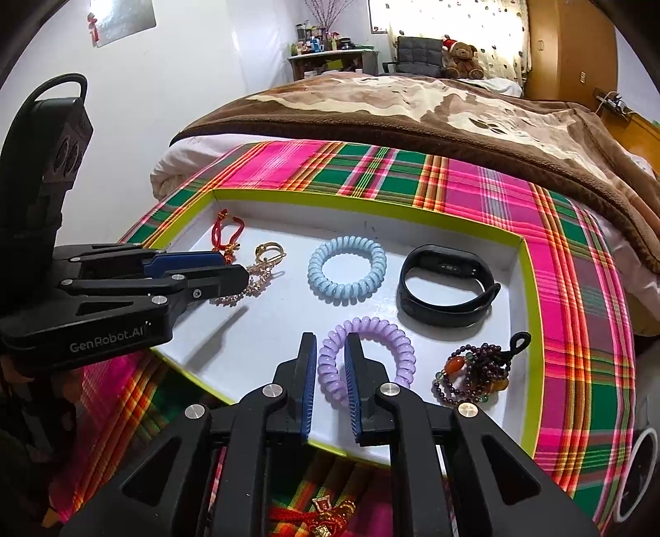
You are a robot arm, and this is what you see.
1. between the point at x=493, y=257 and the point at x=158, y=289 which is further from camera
The point at x=493, y=257
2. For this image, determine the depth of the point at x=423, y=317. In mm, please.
139 mm
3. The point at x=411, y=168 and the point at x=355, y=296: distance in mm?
189 mm
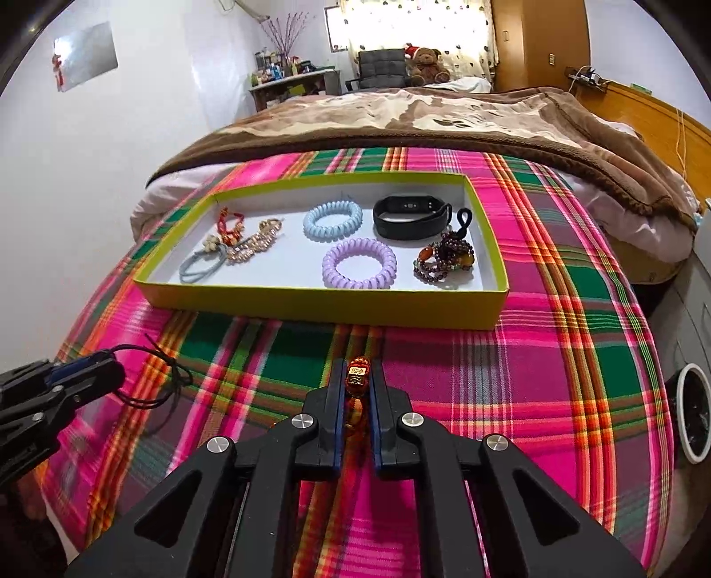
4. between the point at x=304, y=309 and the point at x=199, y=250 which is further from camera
The point at x=199, y=250
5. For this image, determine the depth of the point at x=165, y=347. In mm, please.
170 mm
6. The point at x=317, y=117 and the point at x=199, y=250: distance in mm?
875 mm
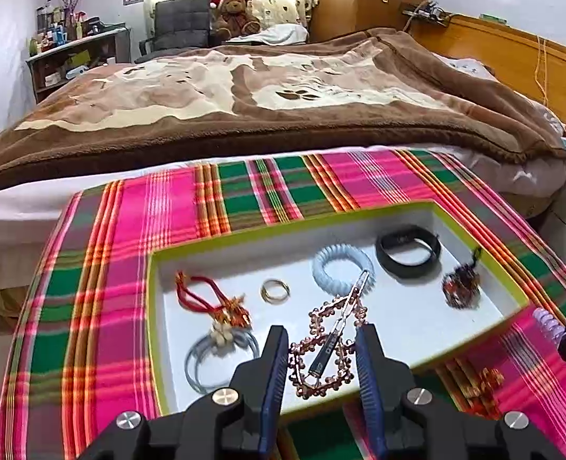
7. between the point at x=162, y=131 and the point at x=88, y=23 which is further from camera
The point at x=88, y=23
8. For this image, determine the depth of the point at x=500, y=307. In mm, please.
236 mm
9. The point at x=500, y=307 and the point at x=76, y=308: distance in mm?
374 mm
